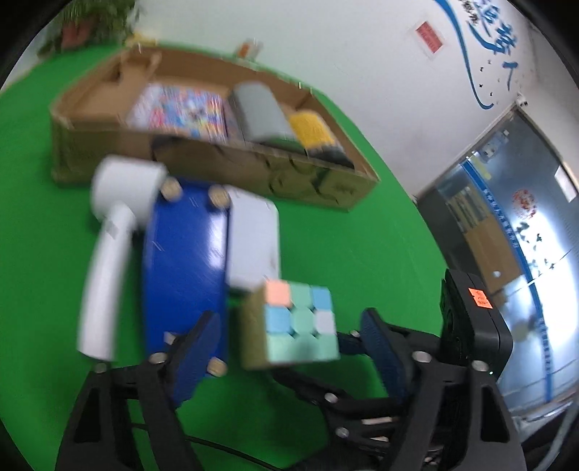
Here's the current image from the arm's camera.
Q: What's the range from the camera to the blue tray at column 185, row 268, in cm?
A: Roughly 14.0 cm.
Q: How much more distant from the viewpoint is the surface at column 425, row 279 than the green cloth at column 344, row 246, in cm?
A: Around 10.1 cm, I think.
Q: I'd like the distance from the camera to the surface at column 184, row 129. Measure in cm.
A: I'd estimate 20.7 cm.
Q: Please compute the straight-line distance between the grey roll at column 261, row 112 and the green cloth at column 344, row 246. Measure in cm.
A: They're about 20.6 cm apart.
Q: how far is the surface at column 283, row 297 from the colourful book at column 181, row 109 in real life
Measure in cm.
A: Roughly 26.5 cm in a straight line.
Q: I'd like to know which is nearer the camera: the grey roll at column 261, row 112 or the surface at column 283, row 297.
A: Should be the surface at column 283, row 297.
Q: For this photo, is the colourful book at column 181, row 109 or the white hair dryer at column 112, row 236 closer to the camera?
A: The white hair dryer is nearer the lens.
